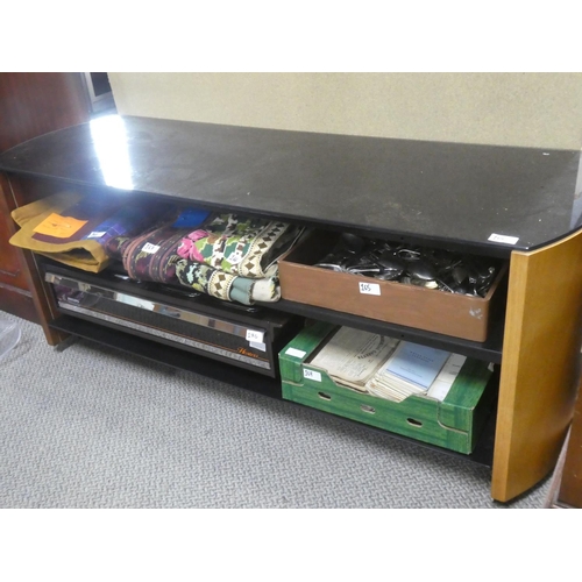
The range from the camera to the brown cardboard box at (389, 297) is 1.89 metres.
The camera sees point (250, 326) at a depth of 2.11 metres.
The camera's distance to point (360, 311) comes out to 1.94 metres.
The image puts point (430, 205) at a depth of 1.88 metres.
The camera depth at point (68, 243) is 2.26 metres.
From the brown cardboard box at (389, 297) to point (68, 243) it is 0.82 metres.
